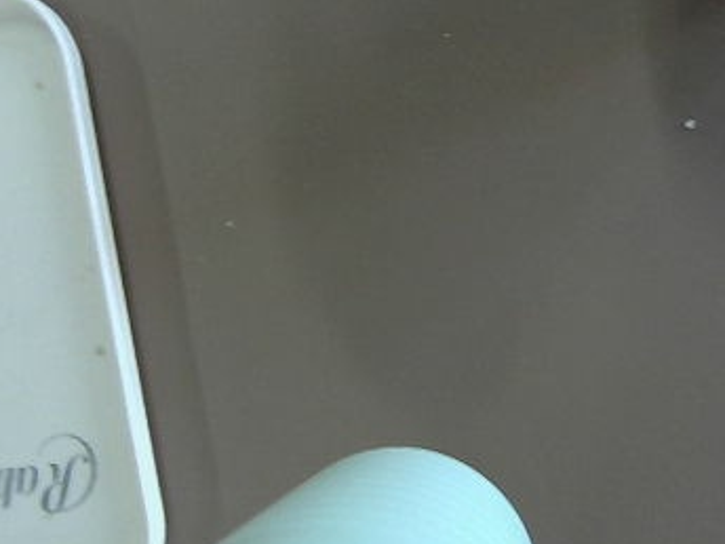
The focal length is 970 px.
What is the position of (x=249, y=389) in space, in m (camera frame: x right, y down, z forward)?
(-0.037, 0.039, 0.335)

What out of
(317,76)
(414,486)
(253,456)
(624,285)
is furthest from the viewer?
(253,456)

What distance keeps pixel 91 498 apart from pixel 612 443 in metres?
0.187

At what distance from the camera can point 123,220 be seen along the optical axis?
349 mm

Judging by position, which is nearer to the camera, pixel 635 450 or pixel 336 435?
pixel 635 450

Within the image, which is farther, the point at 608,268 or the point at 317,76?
the point at 317,76

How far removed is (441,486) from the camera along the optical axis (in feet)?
0.680

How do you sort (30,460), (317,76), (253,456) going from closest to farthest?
(317,76), (253,456), (30,460)

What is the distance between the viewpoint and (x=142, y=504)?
35.3cm

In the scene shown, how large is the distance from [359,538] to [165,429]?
19.4 cm

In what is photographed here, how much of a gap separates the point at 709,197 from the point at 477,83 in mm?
77

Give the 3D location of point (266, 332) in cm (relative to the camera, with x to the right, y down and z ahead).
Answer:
(-3.1, 2.0, 33.0)

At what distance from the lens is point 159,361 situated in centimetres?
34.8

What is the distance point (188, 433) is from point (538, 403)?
0.407 ft

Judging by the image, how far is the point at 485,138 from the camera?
0.293 m

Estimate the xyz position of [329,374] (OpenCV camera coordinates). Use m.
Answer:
(-0.010, 0.033, 0.322)

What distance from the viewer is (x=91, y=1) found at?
0.345m

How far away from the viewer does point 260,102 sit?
0.323 metres

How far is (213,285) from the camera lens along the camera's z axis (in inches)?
13.24

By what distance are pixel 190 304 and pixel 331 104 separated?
85mm

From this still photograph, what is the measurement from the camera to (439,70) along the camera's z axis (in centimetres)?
29.7

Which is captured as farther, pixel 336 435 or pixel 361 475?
pixel 336 435

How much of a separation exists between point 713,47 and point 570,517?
0.146 m
